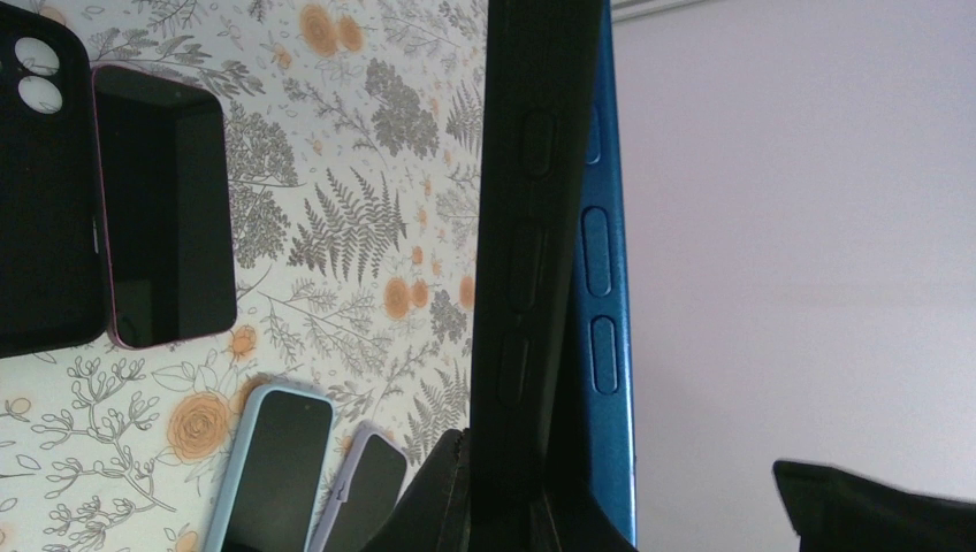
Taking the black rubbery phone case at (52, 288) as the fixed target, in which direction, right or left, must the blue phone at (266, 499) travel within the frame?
left
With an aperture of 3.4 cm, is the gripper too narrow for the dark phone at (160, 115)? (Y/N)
Y
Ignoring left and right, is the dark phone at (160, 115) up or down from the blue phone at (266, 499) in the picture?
up
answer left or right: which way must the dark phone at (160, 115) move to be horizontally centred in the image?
right
